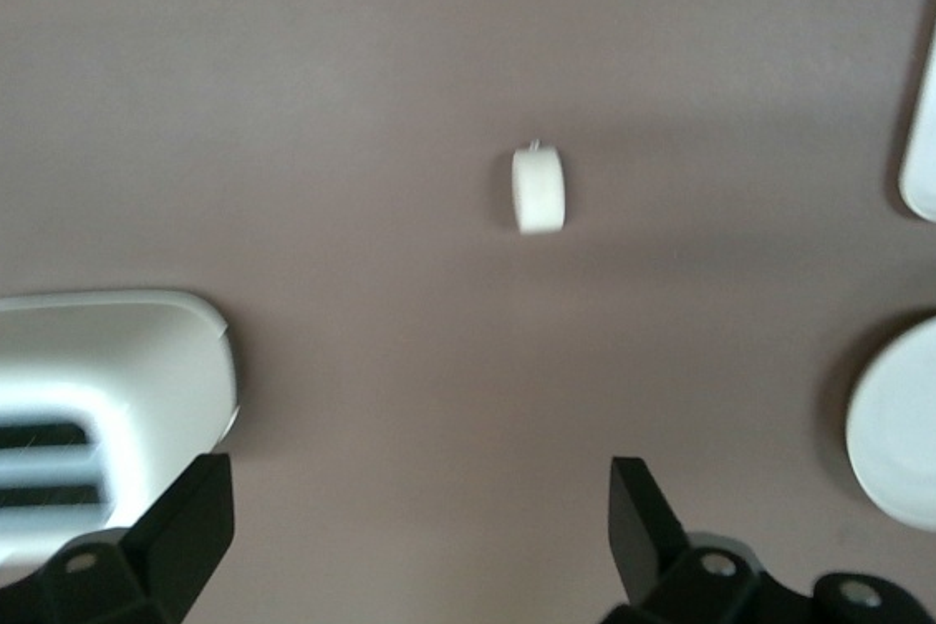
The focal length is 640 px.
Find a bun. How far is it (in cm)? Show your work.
Pixel: (539, 191)
Opposite edges: (534, 141), (542, 232)
Apparent size = √((542 − 534)² + (232 − 141)²) = 91 px
Real size ≈ 7.3 cm
Distance from the camera = focal length × real size / apparent size = 640 × 7.3 / 91 = 51.3 cm
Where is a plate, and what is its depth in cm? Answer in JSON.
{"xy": [921, 417], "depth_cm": 55.5}
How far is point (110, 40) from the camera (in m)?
0.49
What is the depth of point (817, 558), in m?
0.59
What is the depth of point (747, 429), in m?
0.56
